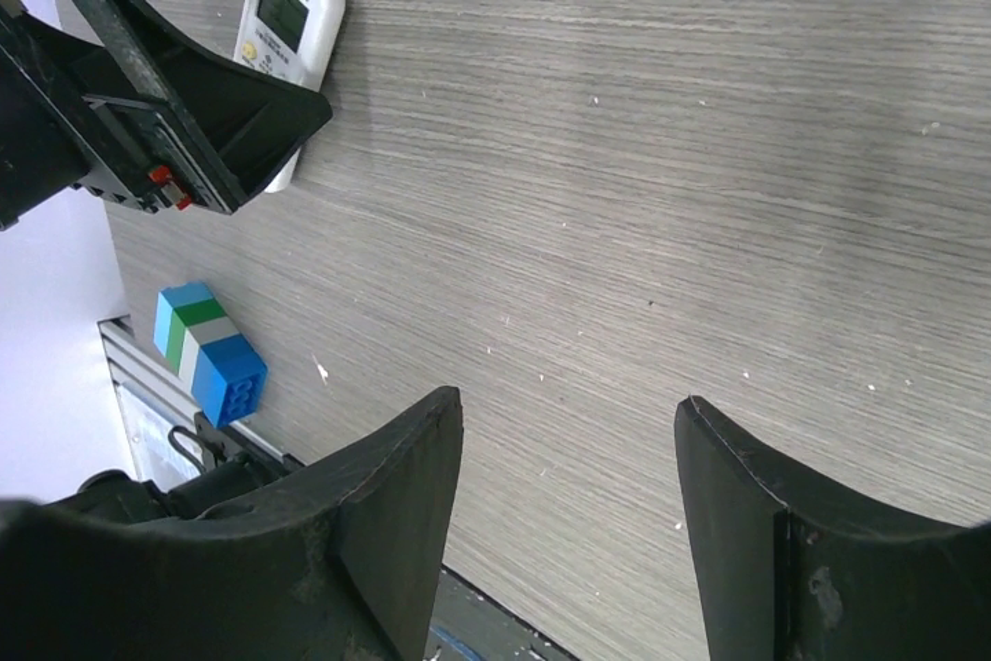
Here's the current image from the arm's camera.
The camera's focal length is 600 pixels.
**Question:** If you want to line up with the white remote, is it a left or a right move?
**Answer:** Left.

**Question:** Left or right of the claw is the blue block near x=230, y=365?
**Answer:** Left.

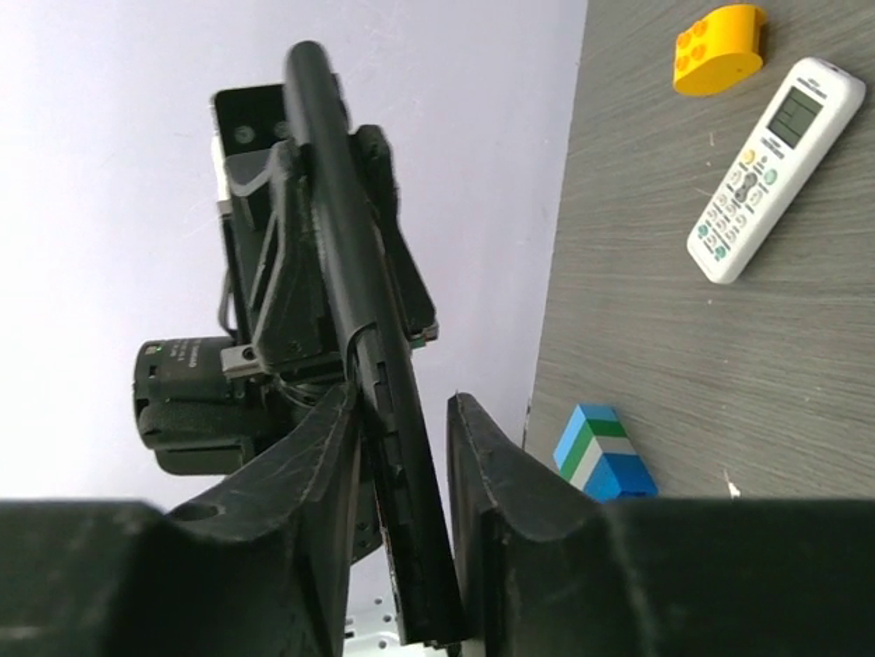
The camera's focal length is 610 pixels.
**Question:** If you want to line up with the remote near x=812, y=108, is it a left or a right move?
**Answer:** Right.

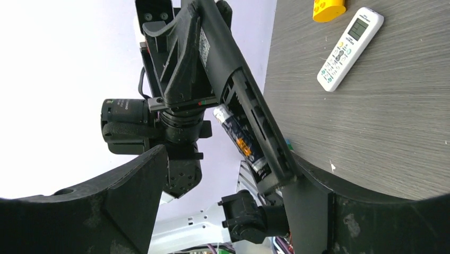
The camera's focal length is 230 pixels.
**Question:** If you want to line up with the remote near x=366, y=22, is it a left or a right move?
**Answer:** Right.

